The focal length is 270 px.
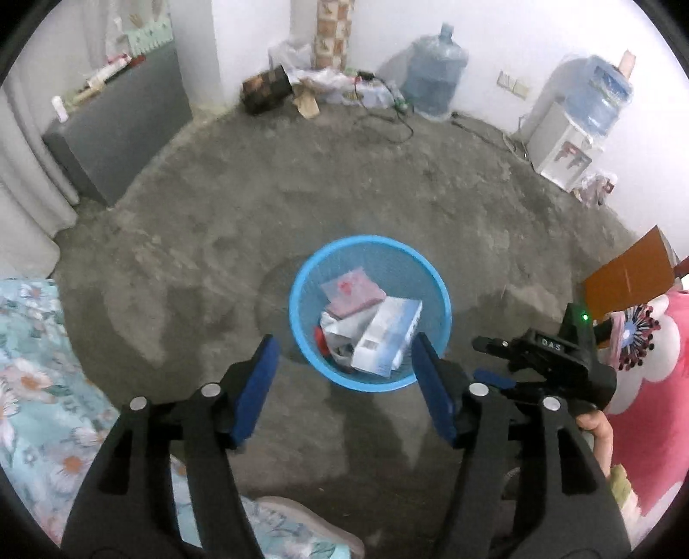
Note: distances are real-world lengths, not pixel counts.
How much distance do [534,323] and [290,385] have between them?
0.700 metres

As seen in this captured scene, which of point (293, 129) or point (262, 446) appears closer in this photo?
point (262, 446)

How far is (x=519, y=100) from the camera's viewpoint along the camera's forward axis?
91.4 cm

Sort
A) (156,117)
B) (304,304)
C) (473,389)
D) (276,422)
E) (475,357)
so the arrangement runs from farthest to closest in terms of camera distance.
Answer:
(156,117)
(475,357)
(276,422)
(304,304)
(473,389)

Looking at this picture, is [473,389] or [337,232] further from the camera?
[337,232]

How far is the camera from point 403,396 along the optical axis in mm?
535

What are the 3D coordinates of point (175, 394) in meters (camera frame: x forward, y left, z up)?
(0.469, 0.392, -0.275)

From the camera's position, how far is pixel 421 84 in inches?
36.44

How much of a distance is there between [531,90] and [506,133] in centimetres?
31.9

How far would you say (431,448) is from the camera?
19.12 inches

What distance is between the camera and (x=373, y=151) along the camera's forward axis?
86.3 centimetres

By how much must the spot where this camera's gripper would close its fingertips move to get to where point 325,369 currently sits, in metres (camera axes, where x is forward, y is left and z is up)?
(0.213, 0.027, -0.093)

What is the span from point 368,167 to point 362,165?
0.85 inches

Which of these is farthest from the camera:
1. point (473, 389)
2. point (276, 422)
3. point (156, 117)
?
point (156, 117)

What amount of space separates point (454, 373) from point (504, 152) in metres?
1.325

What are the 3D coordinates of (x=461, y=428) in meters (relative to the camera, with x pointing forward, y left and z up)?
(0.069, -0.037, -0.049)

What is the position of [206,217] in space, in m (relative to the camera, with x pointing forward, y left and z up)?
(0.676, 0.403, 0.164)

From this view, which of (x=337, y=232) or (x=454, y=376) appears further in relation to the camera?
(x=337, y=232)

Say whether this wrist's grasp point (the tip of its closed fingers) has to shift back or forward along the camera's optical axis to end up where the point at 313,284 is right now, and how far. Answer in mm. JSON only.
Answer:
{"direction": "forward", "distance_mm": 305}

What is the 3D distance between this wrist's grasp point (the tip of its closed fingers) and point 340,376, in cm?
23.6

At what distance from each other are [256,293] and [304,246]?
16.9cm

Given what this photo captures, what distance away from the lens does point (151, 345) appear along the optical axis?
507 millimetres

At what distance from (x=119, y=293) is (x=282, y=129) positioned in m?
0.797

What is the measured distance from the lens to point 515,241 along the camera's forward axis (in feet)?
2.506

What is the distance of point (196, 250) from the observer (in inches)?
24.69

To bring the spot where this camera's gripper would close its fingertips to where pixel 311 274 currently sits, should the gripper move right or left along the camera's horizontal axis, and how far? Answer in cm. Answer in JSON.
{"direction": "left", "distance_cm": 5.5}

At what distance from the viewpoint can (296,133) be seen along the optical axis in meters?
0.872
